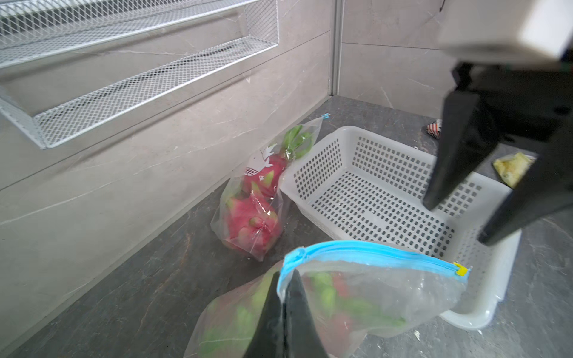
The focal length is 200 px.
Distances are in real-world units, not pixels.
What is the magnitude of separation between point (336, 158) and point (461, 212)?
27.5 centimetres

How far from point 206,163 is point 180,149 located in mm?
87

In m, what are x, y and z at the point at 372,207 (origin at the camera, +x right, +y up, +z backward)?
(0.201, -0.079, -0.466)

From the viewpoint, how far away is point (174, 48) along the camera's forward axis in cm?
41.0

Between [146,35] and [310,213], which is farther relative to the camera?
[146,35]

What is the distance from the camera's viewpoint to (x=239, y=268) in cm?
40.5

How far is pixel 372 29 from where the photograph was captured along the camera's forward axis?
718mm

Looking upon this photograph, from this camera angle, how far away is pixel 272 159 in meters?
0.40

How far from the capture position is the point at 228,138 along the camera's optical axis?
58.7cm

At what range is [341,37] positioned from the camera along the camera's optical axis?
0.80m

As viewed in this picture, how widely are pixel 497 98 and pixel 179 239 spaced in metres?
0.55

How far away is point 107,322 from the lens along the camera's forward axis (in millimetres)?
364

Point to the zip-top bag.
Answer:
(387, 297)

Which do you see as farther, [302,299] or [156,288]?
[156,288]

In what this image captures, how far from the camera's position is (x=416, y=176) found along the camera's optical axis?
44.4 centimetres

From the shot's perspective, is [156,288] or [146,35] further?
[156,288]

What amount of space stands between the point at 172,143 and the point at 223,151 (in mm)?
146

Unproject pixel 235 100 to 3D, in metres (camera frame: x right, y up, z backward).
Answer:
(-0.140, 0.186, -0.563)
